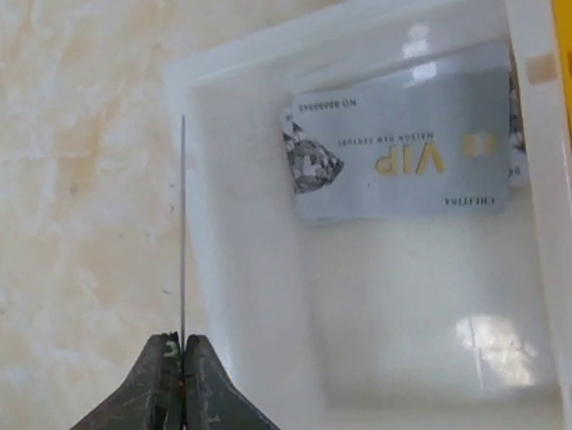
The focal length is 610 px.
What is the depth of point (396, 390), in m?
0.268
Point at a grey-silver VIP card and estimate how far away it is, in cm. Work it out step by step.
Pixel: (401, 152)
Edges: (292, 151), (507, 140)
Span in the image = √((507 - 292)² + (151 - 140)²) = 215 px
Real span ≈ 8.5 cm
Distance = focal length × real span / span in the image = 610 × 8.5 / 215 = 24.1 cm
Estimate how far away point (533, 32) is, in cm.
15.8
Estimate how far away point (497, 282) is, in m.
0.242
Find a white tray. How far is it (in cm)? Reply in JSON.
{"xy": [401, 327], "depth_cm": 26.3}
